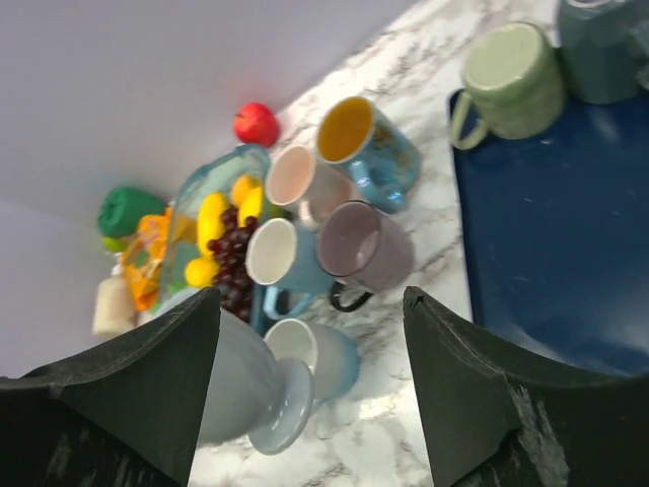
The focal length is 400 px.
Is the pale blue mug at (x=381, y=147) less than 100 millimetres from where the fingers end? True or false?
false
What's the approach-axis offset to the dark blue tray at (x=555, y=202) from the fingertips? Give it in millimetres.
205 millimetres along the approach axis.
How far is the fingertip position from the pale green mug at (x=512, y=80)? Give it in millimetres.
Around 330 millimetres to the pale green mug at (x=512, y=80).
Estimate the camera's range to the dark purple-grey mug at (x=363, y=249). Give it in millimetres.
Roughly 522 millimetres.
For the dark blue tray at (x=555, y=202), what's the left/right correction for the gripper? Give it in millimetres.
Looks like 236 millimetres to the right.
